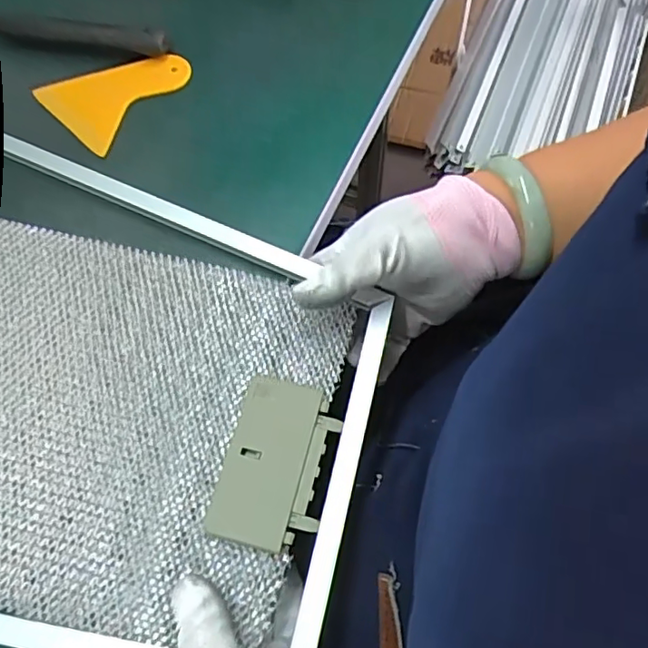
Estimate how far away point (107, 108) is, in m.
0.42
